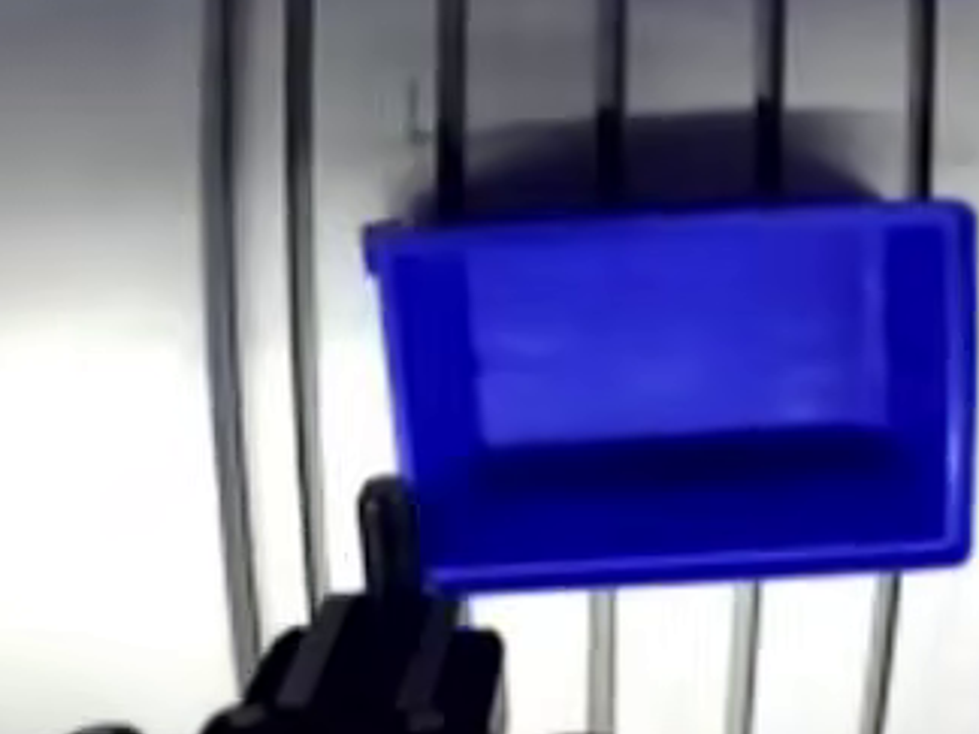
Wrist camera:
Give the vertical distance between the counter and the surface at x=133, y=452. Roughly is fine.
0 centimetres

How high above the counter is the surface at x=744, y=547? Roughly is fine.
6 centimetres

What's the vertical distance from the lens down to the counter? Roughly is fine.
37 centimetres

